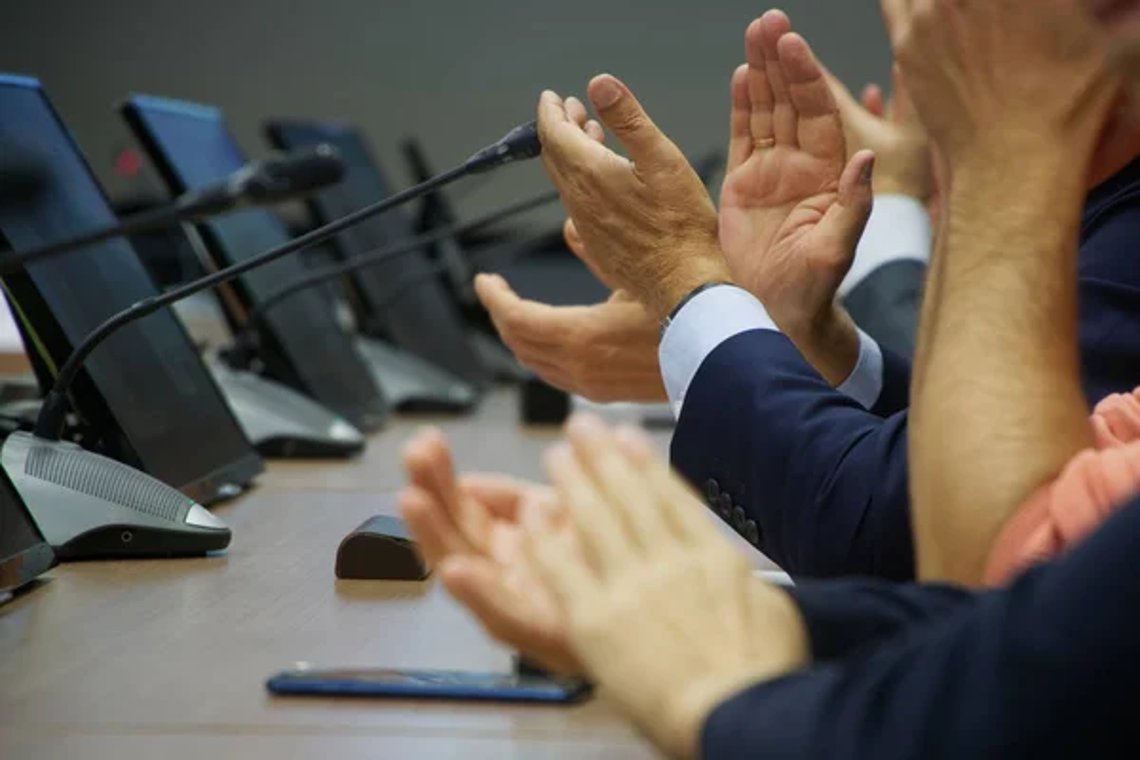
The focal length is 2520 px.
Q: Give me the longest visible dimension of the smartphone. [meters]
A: 0.15 m
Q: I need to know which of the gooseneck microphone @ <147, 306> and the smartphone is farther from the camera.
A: the gooseneck microphone
